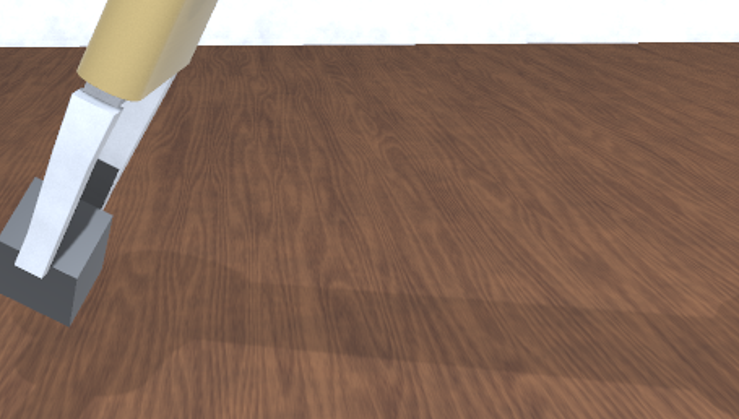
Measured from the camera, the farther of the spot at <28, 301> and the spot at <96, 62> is the spot at <28, 301>.
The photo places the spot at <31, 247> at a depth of 58 cm.
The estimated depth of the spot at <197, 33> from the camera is 64 cm.
